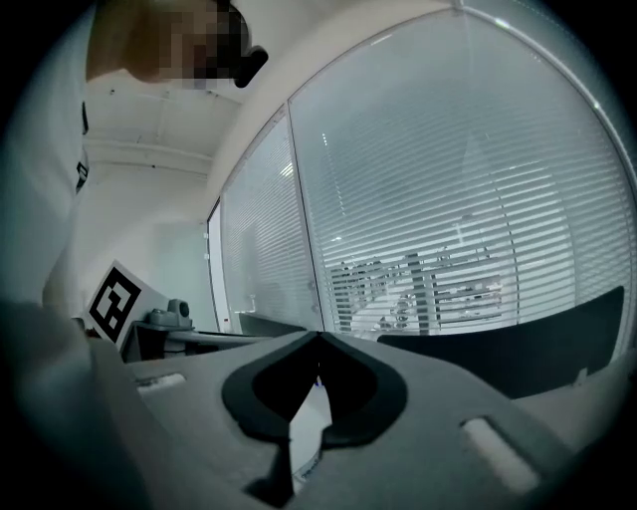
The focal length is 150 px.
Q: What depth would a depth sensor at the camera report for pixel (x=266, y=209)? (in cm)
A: Around 80.6cm
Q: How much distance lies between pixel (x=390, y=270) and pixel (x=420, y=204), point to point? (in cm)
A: Around 19.7cm
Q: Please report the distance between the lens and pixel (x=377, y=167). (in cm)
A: Around 41.3cm
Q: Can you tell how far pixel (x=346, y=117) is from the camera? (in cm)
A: Around 46.7cm
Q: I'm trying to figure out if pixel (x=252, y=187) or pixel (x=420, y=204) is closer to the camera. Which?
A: Pixel (x=420, y=204)
